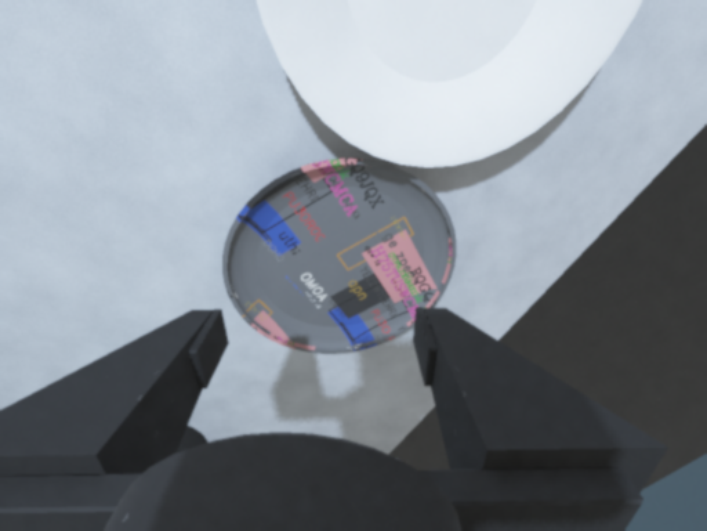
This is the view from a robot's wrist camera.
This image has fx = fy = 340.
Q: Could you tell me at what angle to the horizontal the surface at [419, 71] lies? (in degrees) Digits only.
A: 0
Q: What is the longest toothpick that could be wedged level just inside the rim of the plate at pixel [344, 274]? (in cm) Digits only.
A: 13.0
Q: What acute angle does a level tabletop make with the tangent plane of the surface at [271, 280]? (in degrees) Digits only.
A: 0
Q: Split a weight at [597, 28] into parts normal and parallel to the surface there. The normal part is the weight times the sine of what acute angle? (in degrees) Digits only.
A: 58
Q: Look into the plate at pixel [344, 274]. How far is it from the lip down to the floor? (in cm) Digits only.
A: 0.9
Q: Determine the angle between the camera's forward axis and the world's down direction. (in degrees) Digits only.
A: 36
